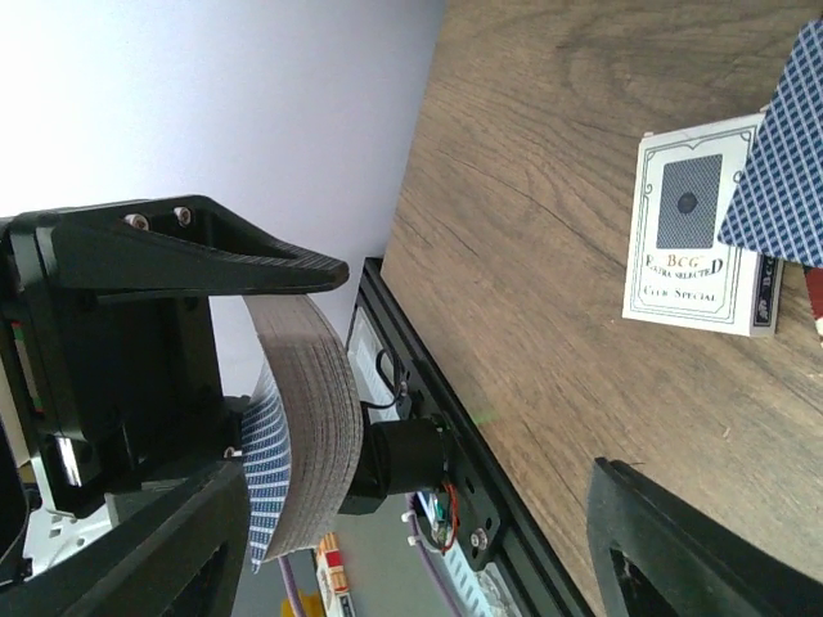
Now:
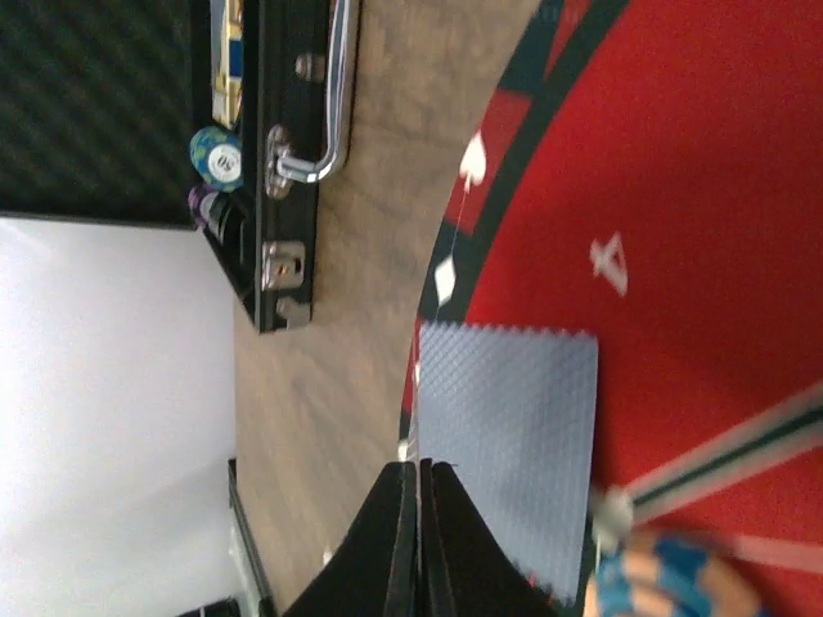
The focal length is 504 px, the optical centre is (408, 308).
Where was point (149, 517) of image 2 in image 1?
hidden
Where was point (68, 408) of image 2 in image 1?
[244, 143]
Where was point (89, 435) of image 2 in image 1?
[254, 181]
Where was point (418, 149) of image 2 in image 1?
out of view
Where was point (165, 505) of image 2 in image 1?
hidden
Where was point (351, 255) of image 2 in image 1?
out of view
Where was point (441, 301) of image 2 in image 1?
out of view
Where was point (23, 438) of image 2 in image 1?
[198, 165]
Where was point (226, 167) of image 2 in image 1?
out of view
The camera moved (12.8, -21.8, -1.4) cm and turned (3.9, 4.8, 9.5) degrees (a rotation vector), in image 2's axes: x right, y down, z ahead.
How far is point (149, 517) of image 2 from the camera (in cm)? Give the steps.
Match in image 1: hidden, so can't triangulate
Depth by eye ≈ 66.6 cm
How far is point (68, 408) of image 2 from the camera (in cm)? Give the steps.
Match in image 1: (244, 143)
Lens distortion: small
Corrected for the turn = (244, 143) rotated by (-3.9, -4.8, -9.5) degrees = (177, 208)
Shift in y = 208 - 408 = -200 px
Pixels from centre = 208 - 308 = -100 px
Depth = (focal length * move down - pixels from centre * move ahead) / shift = (504 * (-21.8) - (-100) * (-1.4)) / (-200) = (-10987.2 - 140) / (-200) = -11127.2 / (-200) = 55.6 cm
